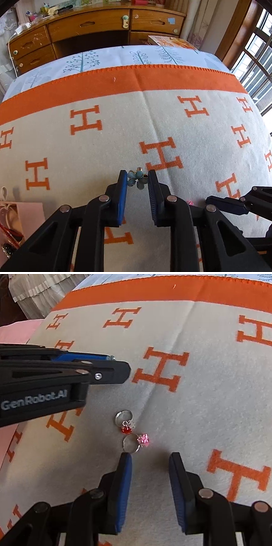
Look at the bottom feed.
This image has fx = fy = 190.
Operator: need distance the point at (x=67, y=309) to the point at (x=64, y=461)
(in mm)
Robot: 311 millimetres
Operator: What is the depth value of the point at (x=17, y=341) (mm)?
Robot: 743 millimetres
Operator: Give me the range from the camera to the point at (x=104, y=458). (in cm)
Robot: 15.1 centimetres
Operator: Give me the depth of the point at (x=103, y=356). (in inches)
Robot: 6.6 inches
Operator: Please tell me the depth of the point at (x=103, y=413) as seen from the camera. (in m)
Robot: 0.171 metres
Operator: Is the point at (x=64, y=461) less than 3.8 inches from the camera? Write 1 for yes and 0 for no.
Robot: 0
